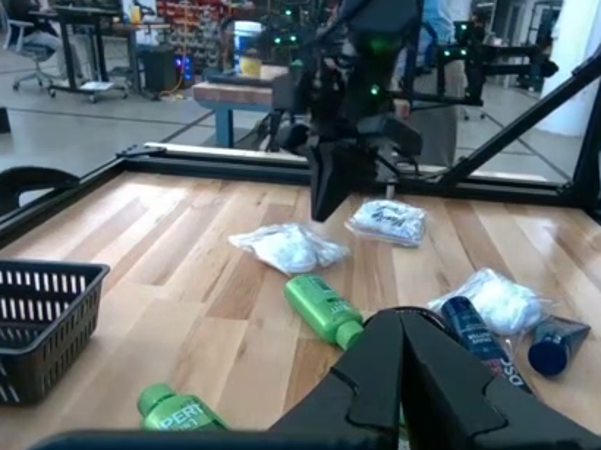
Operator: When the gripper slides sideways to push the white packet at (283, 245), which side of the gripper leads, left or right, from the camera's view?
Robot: Left
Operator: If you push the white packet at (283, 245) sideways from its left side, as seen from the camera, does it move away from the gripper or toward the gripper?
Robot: Toward the gripper
